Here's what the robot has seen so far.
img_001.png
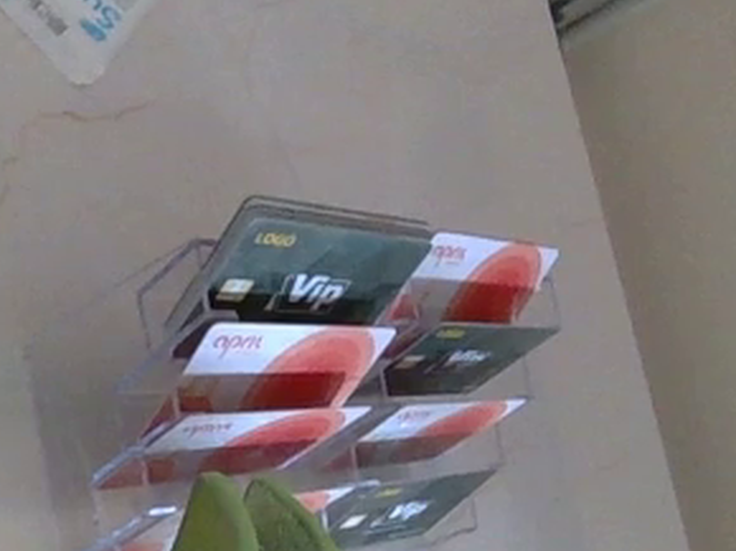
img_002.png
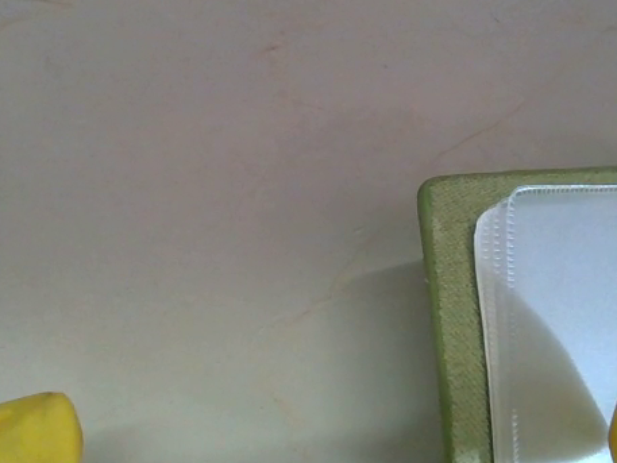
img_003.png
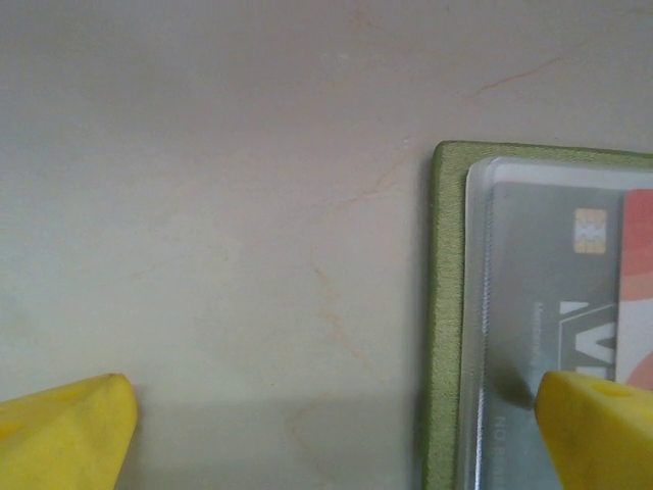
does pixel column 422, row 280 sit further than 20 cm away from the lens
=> no
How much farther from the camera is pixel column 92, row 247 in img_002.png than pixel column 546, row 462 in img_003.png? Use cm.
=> 2.2
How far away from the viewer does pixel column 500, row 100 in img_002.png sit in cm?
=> 12.0
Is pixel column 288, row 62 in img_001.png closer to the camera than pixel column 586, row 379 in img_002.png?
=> no
